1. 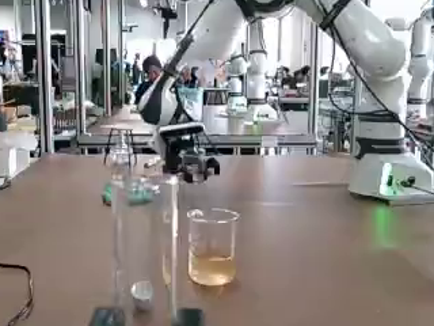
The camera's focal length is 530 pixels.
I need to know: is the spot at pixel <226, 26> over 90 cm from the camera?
Yes.
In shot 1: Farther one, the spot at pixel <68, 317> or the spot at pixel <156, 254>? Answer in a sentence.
I'd go with the spot at pixel <68, 317>.
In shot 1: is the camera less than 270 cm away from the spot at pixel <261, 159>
Yes.
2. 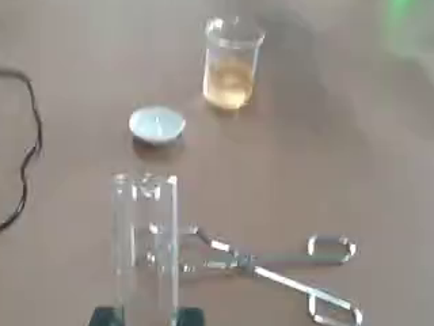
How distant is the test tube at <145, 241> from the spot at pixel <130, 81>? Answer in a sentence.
They're about 64.3 cm apart.
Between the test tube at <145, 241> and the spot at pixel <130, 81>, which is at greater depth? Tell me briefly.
the spot at pixel <130, 81>
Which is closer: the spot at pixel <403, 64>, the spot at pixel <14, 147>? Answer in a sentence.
The spot at pixel <14, 147> is closer to the camera.
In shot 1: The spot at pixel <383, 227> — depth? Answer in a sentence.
The depth is 108.0 cm.
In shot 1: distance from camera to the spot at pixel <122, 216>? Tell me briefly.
Maybe 13.8 cm.
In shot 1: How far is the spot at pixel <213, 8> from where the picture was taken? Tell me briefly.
About 137.8 cm from the camera.
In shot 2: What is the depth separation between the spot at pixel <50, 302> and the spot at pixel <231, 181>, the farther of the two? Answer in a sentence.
The gap is 14.9 cm.
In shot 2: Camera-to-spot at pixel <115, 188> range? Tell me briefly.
14.6 cm, roughly.
